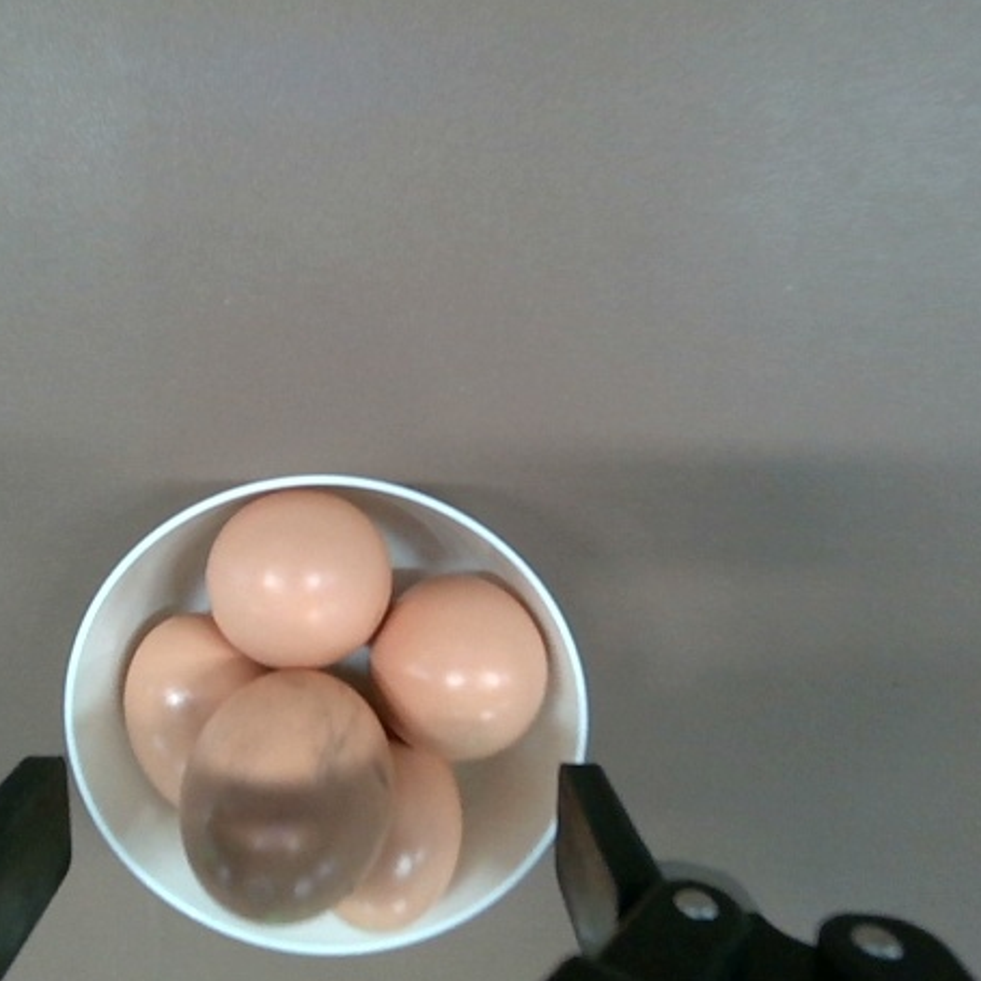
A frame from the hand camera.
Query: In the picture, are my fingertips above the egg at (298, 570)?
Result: No.
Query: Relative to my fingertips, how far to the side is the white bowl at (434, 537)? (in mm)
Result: Should be 26 millimeters to the right.
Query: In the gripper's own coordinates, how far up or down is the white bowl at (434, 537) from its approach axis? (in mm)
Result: You'd move 40 millimeters up.
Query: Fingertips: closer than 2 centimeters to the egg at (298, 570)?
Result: no
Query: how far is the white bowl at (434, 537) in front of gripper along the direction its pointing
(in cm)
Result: About 4.2 centimeters.
